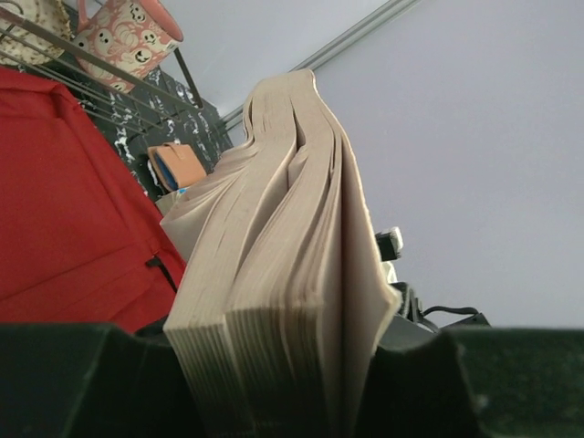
From the lens, the spot at pixel (158, 164) is about 53 cm away.
The spot at pixel (32, 224) sits 29 cm from the camera.
Measured in 3D, the distance from the spot at pixel (438, 263) to the spot at pixel (158, 164) is 58 cm.
The camera is separated from the spot at pixel (284, 249) by 8 cm.
Looking through the camera, the spot at pixel (438, 263) is about 75 cm away.
The spot at pixel (530, 100) lies at roughly 72 cm from the camera.
Seen from the camera, the spot at pixel (467, 17) lies at a depth of 78 cm.
